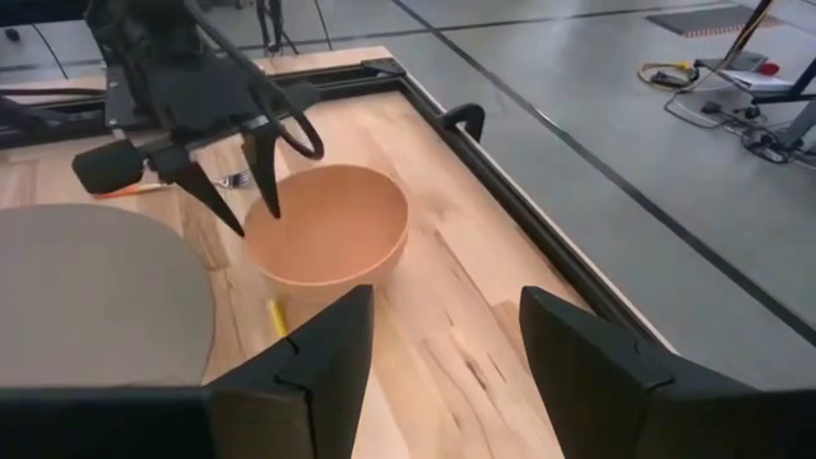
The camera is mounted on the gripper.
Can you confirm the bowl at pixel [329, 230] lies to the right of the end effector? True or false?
false
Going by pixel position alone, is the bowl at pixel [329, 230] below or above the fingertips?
above
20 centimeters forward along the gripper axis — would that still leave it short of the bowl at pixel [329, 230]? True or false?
true
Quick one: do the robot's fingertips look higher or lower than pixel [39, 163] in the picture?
lower
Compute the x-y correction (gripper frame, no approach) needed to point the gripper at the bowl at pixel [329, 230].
9.9 centimeters to the left and 9.9 centimeters down
